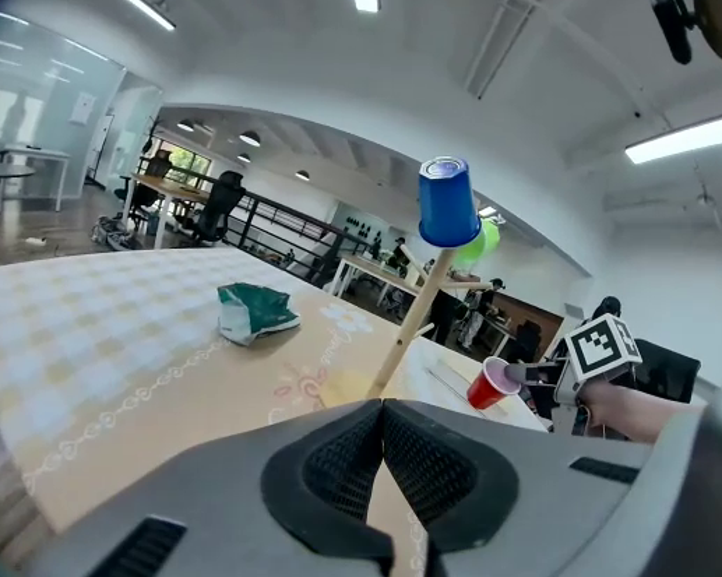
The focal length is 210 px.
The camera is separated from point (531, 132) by 2.05 meters.
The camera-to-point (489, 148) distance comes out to 2.24 meters.
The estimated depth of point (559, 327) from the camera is 2.58 meters.
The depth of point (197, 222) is 2.11 meters.
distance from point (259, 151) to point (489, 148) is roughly 5.09 meters
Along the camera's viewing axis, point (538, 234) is 2.35 meters out.
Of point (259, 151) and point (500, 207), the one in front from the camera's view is point (500, 207).
